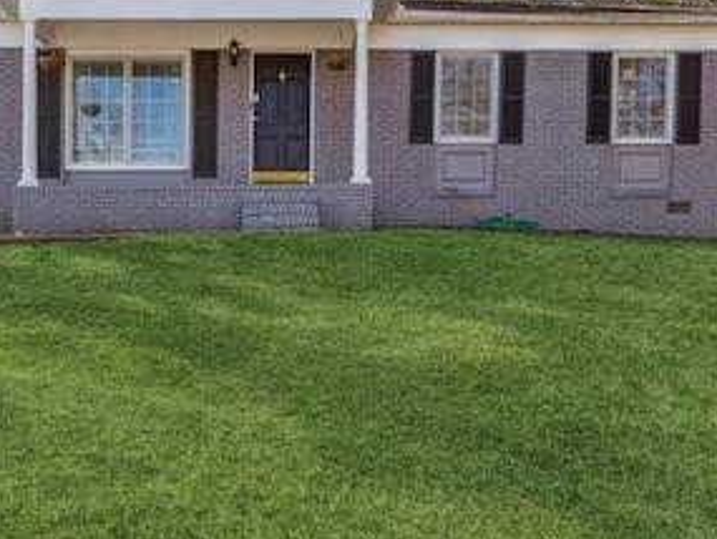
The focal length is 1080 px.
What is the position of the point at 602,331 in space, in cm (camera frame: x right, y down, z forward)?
(152, 39, 689)

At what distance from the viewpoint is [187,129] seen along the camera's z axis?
1480 centimetres

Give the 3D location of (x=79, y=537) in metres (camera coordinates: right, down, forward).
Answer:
(-0.96, 0.92, 3.62)

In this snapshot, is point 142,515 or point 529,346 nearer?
point 142,515

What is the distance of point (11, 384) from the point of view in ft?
17.4

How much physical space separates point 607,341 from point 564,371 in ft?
2.70

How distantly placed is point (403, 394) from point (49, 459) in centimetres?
184

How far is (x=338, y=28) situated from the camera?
1470 centimetres

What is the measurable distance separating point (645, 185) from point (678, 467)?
1102 cm

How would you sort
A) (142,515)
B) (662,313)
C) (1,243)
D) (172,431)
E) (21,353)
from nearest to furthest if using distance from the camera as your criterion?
(142,515)
(172,431)
(21,353)
(662,313)
(1,243)

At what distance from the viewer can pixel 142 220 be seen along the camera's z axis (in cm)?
1324

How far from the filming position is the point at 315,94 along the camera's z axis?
1489 cm

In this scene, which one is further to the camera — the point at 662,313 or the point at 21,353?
the point at 662,313

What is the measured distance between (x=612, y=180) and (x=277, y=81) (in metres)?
4.76

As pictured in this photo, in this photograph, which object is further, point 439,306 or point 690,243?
point 690,243

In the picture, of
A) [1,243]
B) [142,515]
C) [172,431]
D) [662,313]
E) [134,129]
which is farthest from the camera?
[134,129]

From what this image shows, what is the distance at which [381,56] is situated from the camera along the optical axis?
48.6 feet

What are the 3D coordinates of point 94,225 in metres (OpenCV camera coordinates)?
(-3.28, -0.54, 13.19)

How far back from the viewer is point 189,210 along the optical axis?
44.0 feet

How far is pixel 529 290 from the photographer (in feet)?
26.9

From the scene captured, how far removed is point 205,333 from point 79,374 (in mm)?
1166

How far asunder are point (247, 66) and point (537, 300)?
8.13m

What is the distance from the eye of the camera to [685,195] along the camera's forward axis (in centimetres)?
1514
